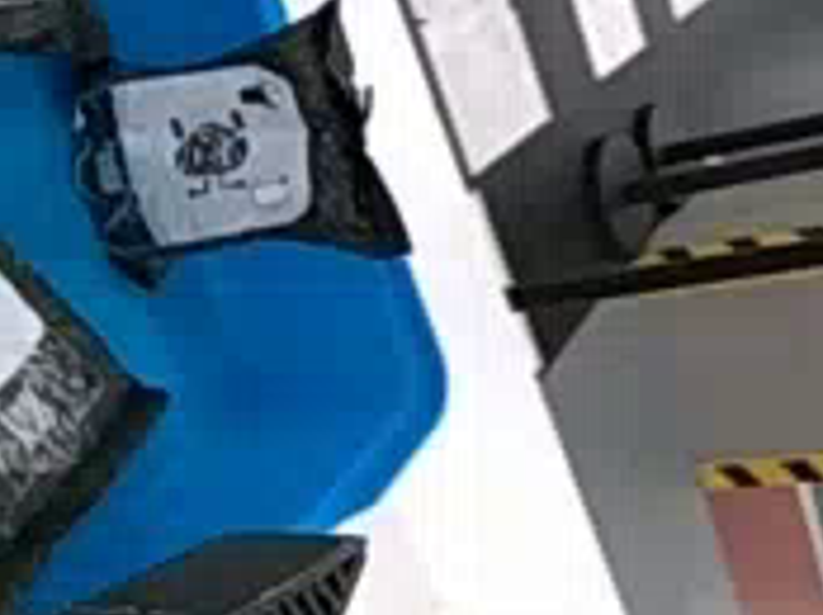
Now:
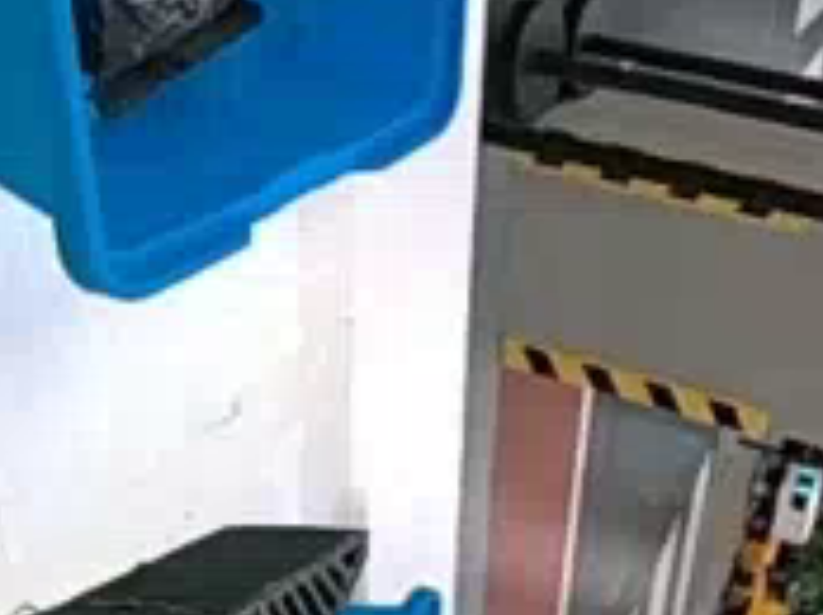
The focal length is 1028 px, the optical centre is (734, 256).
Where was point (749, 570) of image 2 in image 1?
out of view
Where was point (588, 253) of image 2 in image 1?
[743, 354]
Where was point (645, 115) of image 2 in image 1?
[745, 202]
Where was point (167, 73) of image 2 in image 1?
[51, 543]
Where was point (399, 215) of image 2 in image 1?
[465, 487]
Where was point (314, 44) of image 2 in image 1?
[269, 384]
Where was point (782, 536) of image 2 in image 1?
out of view
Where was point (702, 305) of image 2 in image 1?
out of view
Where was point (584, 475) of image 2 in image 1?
out of view
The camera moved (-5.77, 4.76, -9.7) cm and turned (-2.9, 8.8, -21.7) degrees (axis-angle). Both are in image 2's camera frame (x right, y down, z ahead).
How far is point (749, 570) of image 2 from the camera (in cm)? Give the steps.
In image 1: out of view, so can't triangulate
Depth ~ 965.0 cm
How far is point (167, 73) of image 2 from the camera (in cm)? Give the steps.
In image 1: (51, 543)
Lens distortion: too large to triangulate
Depth ~ 36.5 cm
